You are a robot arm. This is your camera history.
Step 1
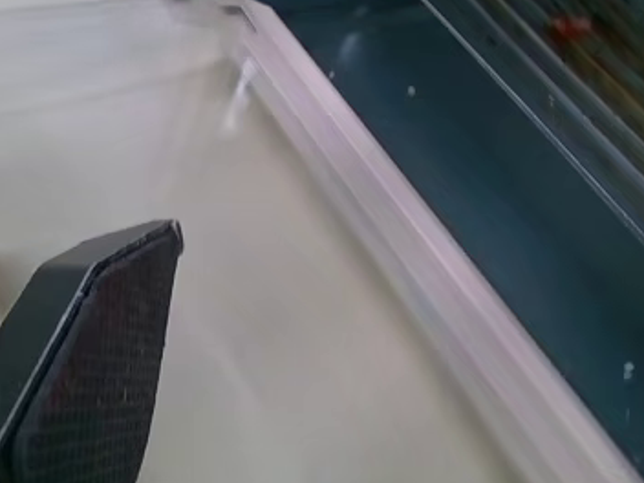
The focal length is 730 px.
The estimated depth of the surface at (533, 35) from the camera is 0.29 m.
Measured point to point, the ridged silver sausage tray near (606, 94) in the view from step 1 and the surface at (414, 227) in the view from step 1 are 0.10 m apart.
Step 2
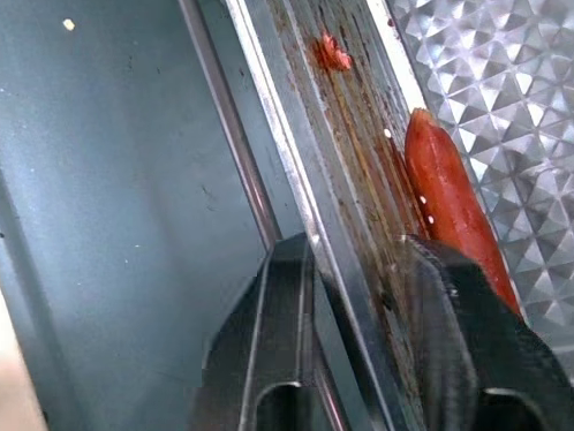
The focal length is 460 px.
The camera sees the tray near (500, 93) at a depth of 0.23 m.
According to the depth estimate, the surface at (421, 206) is 0.17 m from the camera.
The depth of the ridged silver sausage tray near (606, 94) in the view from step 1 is 0.28 m.
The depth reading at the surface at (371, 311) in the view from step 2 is 0.09 m.
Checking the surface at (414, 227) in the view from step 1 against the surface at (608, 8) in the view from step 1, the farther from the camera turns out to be the surface at (608, 8) in the view from step 1.
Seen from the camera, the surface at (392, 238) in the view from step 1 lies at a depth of 0.25 m.
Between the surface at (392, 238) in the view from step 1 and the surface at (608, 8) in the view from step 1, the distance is 0.17 m.
